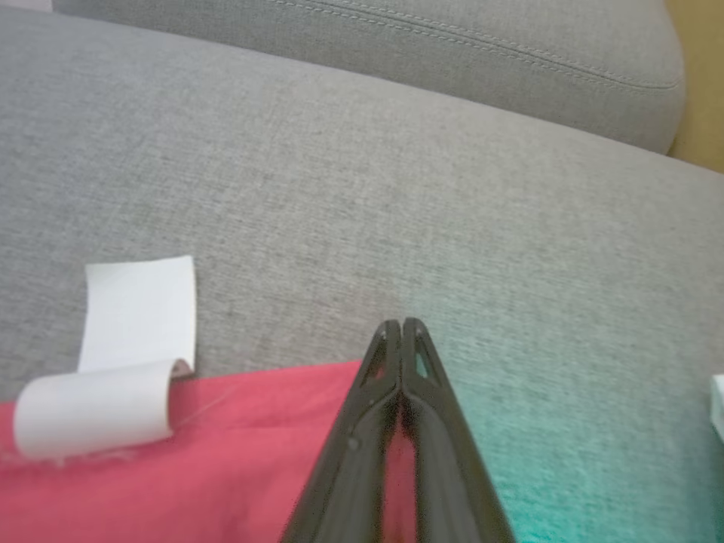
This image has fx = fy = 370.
**Question:** Measured from the camera, is point (157,278) farther than point (179,457)? Return JSON.
**Answer:** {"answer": true}

**Question:** Measured from the camera, is point (76,300) farther than point (493,64)? Return JSON.
**Answer:** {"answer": false}

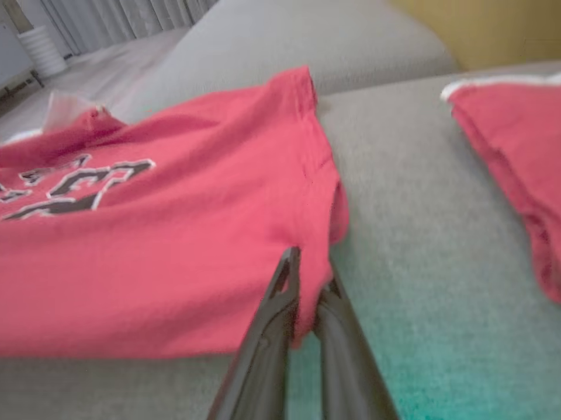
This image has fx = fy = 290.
**Question:** Measured from the camera, is point (267,336) farther than point (430,263)? Return JSON.
**Answer:** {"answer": false}

**Question:** Measured from the camera, is point (349,346) farther than point (353,286)? Return JSON.
**Answer:** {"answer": false}

